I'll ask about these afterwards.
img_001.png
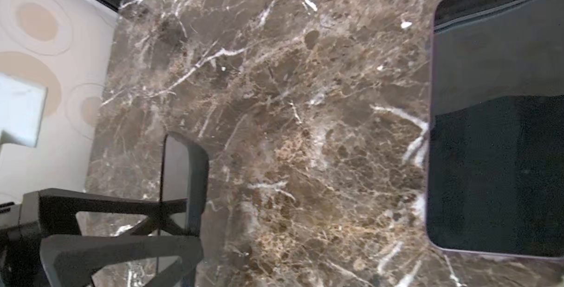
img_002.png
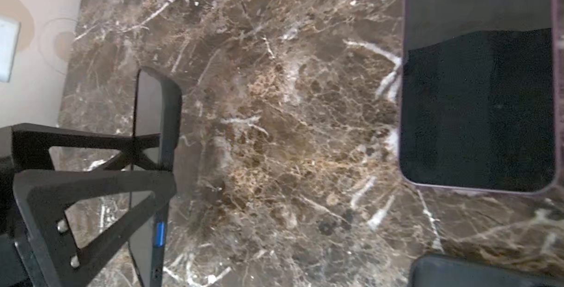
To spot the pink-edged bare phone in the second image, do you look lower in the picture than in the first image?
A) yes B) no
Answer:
B
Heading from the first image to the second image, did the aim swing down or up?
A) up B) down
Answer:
B
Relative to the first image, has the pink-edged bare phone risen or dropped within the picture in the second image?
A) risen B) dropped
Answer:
A
